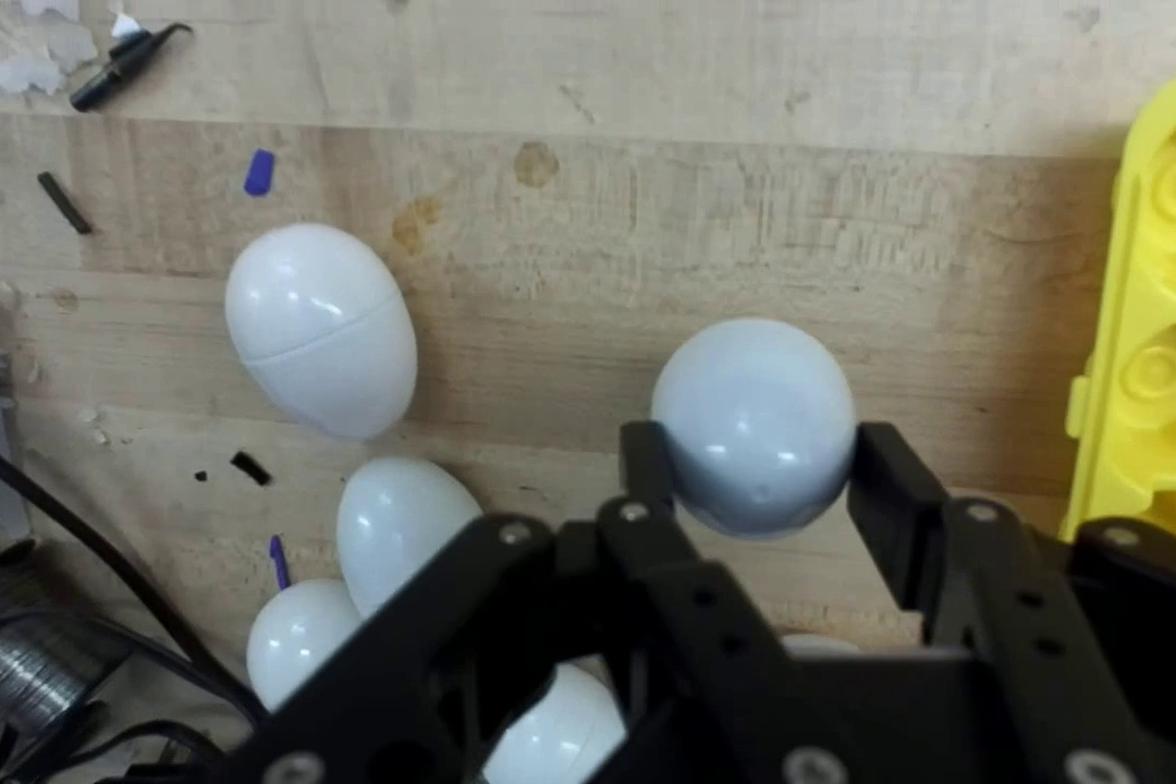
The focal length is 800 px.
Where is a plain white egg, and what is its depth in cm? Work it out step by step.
Location: (754, 407)
Edges: (721, 322), (794, 531)
Size in the image = sqrt((794 - 721)**2 + (531 - 322)**2) = 221 px
Actual size ~ 4.7 cm
Distance = focal length * actual size / size in the image = 800 * 4.7 / 221 = 17.0 cm
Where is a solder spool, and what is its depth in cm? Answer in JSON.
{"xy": [19, 642], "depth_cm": 26.4}
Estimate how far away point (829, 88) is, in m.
0.20
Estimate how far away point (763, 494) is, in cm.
15.8
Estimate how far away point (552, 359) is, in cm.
23.9
